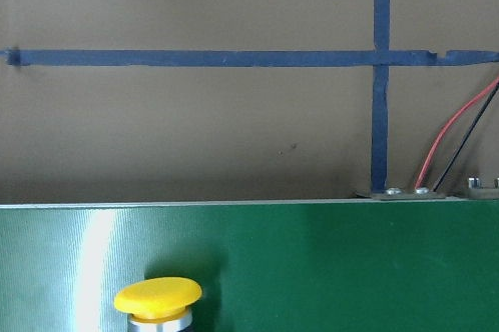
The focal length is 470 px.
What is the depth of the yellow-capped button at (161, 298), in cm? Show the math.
Physical size ≈ 4.0 cm
Endpoints: (114, 303), (201, 295)
Size in pixels = √((201 − 114)² + (303 − 295)²) = 87 px
Depth = focal length × physical size ÷ size in pixels = 470 × 4.0 ÷ 87 = 21.6 cm
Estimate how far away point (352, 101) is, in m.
0.299
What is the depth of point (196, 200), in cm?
30.1
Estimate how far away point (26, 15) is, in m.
0.299
